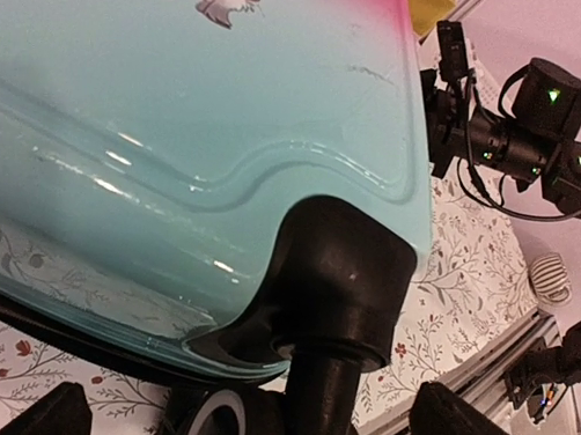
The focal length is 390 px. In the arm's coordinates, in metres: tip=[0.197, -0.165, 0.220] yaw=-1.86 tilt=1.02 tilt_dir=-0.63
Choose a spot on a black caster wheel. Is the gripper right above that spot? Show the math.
Black caster wheel: pixel (247, 422)
Spot straight below the gripper: (112, 397)
Offset right in the picture ≈ 0.011 m
Offset up in the picture ≈ -0.005 m
Picture right, in the arm's axes = (cos(yaw), sin(yaw)) = (cos(-1.86), sin(-1.86)) = (-0.285, -0.958)
Picture up, in the arm's axes = (-sin(yaw), cos(yaw)) = (0.958, -0.285)
Move = offset right × picture right + offset up × picture up = 0.011 × (-0.285, -0.958) + (-0.005) × (0.958, -0.285) = (-0.008, -0.009) m
New position = tip + move = (0.197, -0.165) + (-0.008, -0.009) = (0.189, -0.174) m
Length of the move = √((-0.008)² + (-0.009)²) = 0.012 m
Lined up (within 0.02 m)? 0.012 < 0.02, so yes
